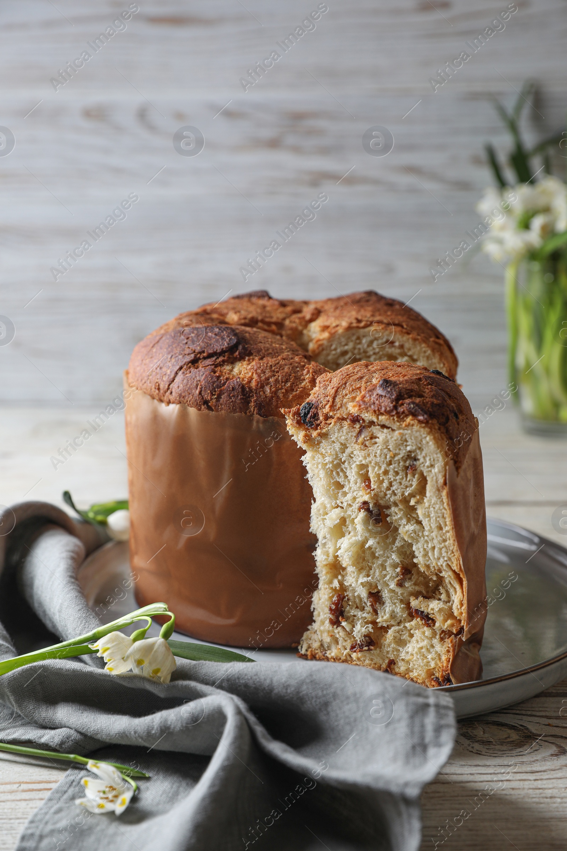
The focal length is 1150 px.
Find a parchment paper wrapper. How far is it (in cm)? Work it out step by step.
Pixel: (221, 523)
Opposite edges: (127, 383), (272, 646)
Span in the image = √((272 - 127)² + (646 - 383)²) = 300 px
Real span ≈ 13.9 cm
Depth = focal length · real span / span in the image = 1150 · 13.9 / 300 = 53.3 cm
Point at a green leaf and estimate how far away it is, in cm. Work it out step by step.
Pixel: (205, 653)
Opposite edges: (169, 646), (253, 660)
Span in the image = √((253 - 169)² + (660 - 646)²) = 85 px
Real span ≈ 3.7 cm
Depth = focal length · real span / span in the image = 1150 · 3.7 / 85 = 50.1 cm
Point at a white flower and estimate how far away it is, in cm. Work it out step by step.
Pixel: (105, 790)
Opposite edges: (86, 763), (122, 811)
Span in the image = √((122 - 86)² + (811 - 763)²) = 60 px
Real span ≈ 2.2 cm
Depth = focal length · real span / span in the image = 1150 · 2.2 / 60 = 42.2 cm
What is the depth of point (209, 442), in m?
0.52
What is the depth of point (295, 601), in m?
0.54
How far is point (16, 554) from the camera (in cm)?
58.6
